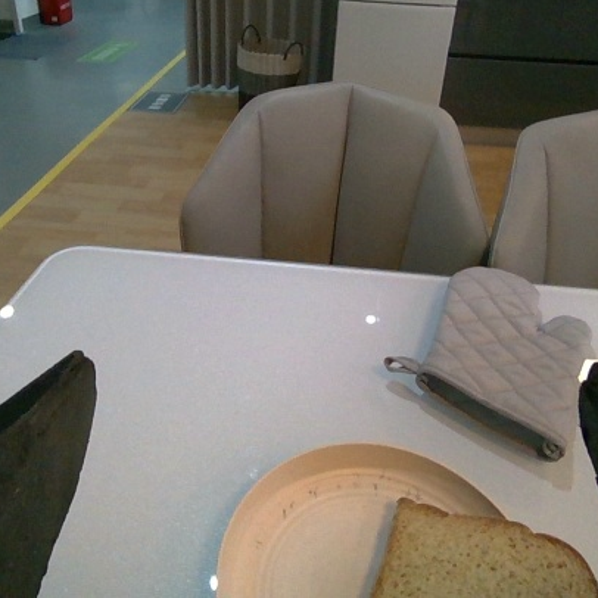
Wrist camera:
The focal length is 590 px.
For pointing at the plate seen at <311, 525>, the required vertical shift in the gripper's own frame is down.
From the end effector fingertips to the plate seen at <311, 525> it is 15.8 in.
